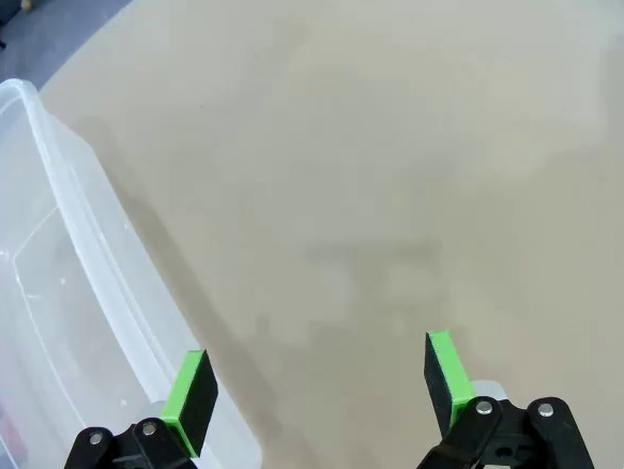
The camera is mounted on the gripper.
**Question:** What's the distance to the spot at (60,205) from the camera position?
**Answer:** 16.8 cm

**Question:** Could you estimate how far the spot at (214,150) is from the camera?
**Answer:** 26.8 cm

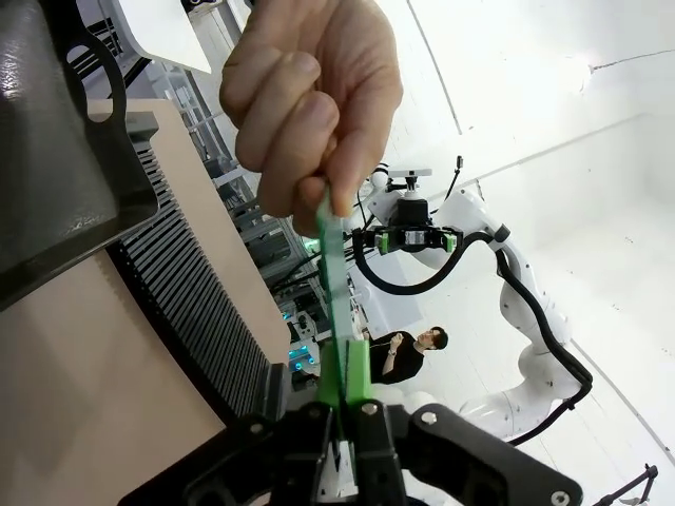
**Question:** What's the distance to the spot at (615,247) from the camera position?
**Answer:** 388.4 cm

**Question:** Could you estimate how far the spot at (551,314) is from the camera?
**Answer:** 70.8 cm

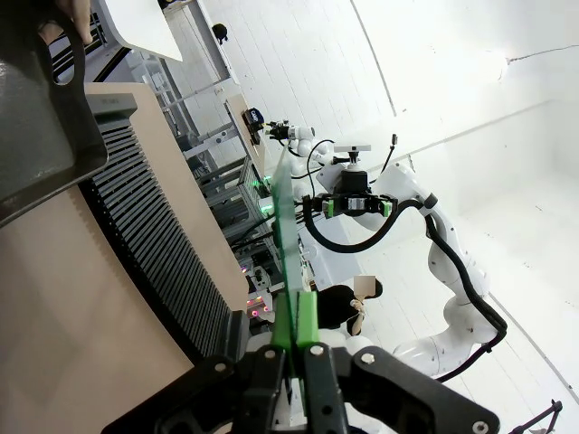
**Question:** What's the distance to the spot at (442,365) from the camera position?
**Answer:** 72.8 cm

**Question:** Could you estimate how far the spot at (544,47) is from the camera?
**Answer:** 341.4 cm

